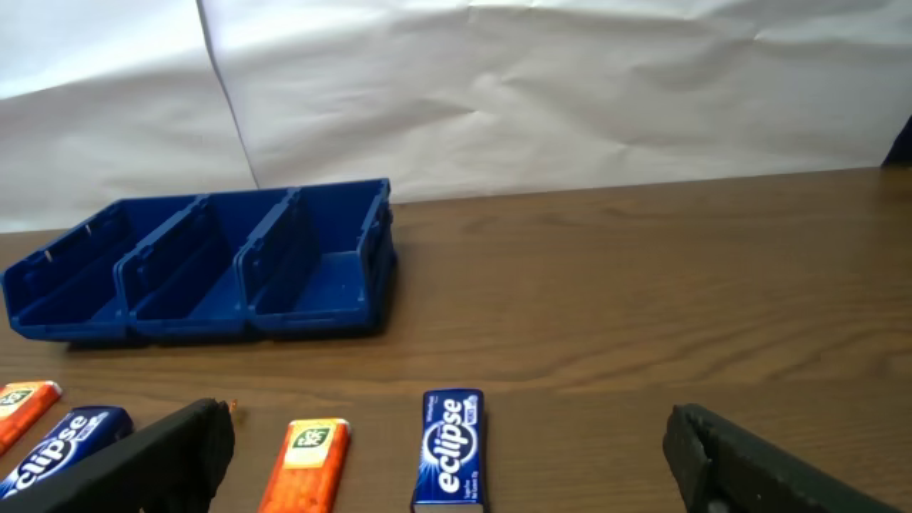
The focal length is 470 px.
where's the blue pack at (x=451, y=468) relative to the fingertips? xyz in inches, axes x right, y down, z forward (-0.1, 3.2, 6.0)
